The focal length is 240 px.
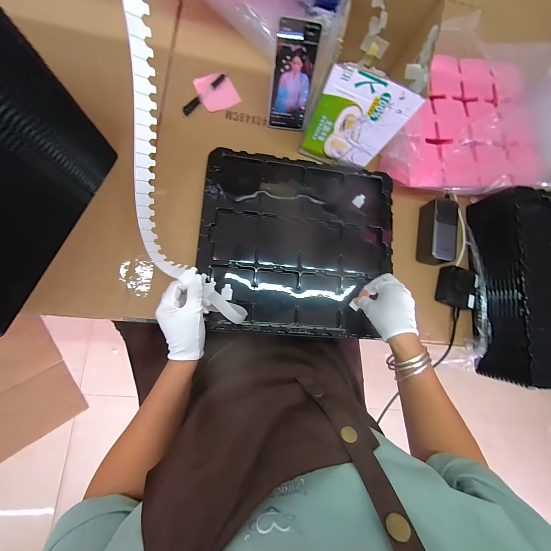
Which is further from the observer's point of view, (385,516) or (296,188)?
(296,188)

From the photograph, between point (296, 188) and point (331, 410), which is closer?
point (331, 410)

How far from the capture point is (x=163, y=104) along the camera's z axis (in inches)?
19.30

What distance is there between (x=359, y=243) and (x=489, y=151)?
1.152 ft

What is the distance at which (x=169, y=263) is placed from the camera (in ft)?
1.334

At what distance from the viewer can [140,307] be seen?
44.2 centimetres

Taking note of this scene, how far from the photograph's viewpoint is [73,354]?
106.2cm

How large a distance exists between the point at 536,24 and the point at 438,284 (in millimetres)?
806

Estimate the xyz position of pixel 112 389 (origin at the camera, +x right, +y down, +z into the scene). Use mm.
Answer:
(-718, 503, 1073)

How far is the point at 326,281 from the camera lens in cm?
46.7

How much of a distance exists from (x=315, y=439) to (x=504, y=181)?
597mm

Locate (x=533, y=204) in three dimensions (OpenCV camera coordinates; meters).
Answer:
(0.502, -0.138, 0.475)

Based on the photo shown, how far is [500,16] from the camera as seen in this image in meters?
0.701

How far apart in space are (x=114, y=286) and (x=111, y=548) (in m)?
0.354

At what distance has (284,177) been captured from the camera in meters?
0.471

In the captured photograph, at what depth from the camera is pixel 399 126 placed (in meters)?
0.388

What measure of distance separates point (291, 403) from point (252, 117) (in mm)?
546

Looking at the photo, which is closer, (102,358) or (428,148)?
(428,148)

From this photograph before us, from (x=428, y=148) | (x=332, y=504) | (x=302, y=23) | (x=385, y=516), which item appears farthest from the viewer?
(x=428, y=148)

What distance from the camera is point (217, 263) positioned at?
44.2 cm

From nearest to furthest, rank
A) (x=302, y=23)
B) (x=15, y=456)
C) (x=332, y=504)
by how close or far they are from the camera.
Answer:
1. (x=332, y=504)
2. (x=302, y=23)
3. (x=15, y=456)

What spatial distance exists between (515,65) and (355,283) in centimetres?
59.6

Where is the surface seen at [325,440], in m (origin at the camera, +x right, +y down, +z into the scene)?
(0.052, 0.172, 0.254)
